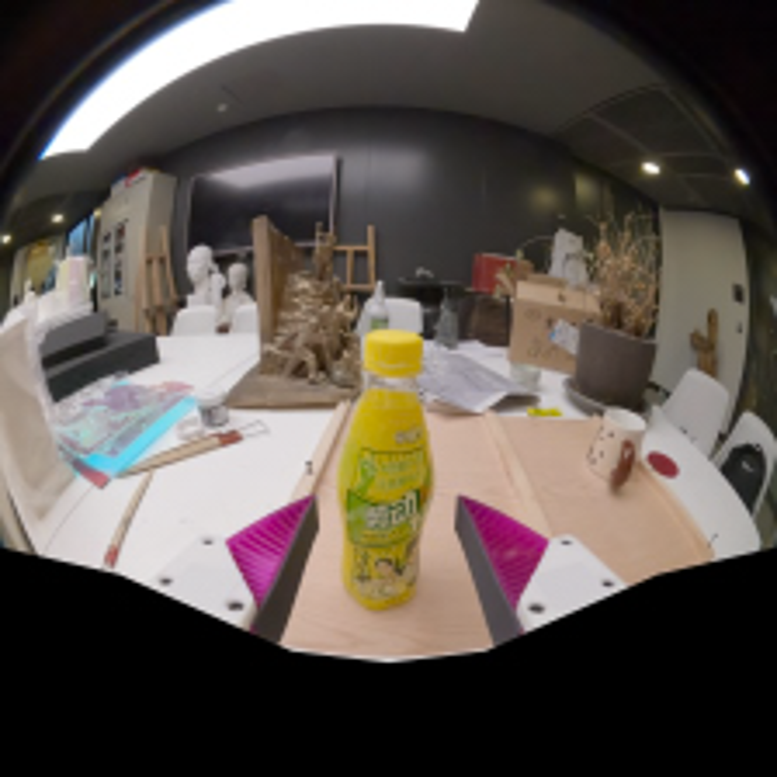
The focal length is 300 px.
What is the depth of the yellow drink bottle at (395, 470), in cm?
17.3
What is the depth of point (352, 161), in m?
2.08
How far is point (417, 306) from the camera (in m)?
1.85
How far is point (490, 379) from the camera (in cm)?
73.5
